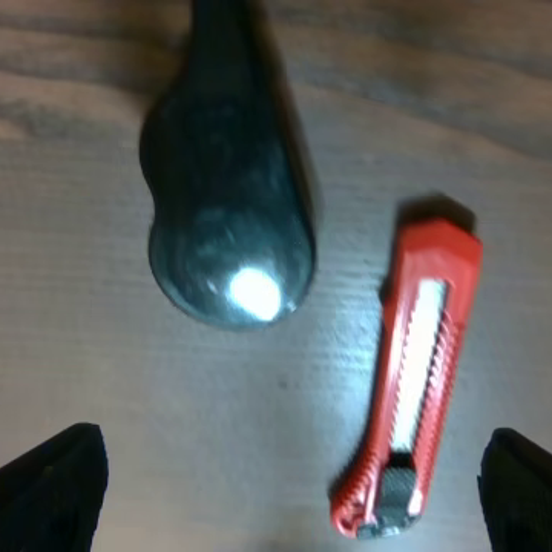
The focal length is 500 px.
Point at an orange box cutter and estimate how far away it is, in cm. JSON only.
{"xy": [384, 489], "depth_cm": 19.5}
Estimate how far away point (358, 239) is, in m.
0.151
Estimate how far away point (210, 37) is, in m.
0.112
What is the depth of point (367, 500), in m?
0.200
